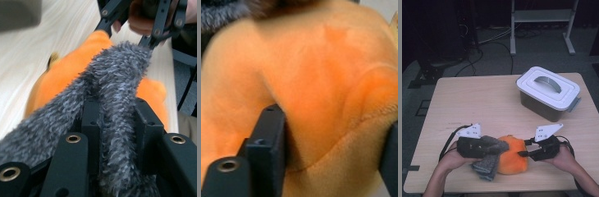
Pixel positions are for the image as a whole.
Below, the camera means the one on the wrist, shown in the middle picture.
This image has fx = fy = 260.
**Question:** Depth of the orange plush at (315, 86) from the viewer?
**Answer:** 8.7cm.

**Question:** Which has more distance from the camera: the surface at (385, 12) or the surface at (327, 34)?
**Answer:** The more distant is the surface at (385, 12).

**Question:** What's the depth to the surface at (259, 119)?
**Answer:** Somewhere near 8.5cm.

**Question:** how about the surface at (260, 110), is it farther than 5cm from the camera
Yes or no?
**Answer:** Yes.

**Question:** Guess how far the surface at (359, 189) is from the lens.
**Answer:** Estimated at 9.0cm.

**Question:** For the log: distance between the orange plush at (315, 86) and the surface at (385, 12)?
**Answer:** They're about 25.0cm apart.

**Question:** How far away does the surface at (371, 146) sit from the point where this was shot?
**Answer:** It's roughly 8.5cm from the lens.

